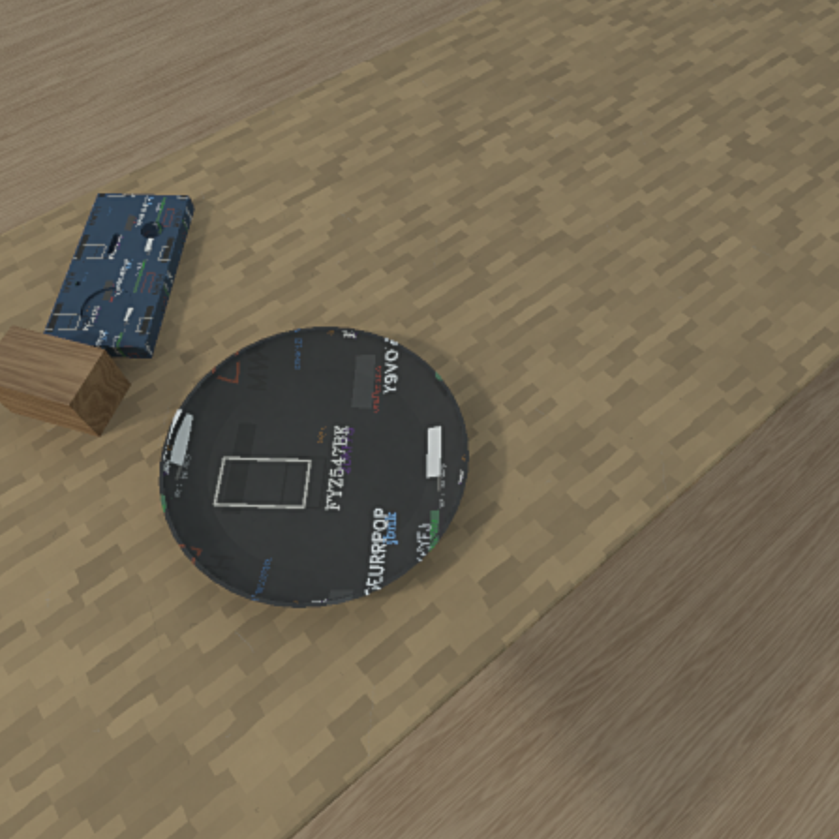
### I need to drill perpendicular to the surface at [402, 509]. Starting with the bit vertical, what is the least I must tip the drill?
Approx. 1°

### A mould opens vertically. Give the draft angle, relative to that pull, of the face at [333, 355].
Approx. 65°

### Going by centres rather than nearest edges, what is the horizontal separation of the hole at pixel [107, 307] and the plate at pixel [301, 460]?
Approx. 8.2 inches

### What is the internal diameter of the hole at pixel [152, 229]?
Approx. 0.7 inches

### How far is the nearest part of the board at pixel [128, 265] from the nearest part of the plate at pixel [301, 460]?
Approx. 2.3 inches

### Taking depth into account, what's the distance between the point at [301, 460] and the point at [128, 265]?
Approx. 8.7 inches

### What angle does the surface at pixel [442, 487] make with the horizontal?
Approx. 27°

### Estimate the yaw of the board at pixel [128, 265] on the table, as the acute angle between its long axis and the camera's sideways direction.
Approx. 87°

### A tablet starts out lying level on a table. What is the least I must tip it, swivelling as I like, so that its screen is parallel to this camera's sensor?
Approx. 28°

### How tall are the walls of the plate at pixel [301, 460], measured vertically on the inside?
Approx. 0.6 inches

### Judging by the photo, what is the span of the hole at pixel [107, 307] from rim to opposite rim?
Approx. 1.5 inches

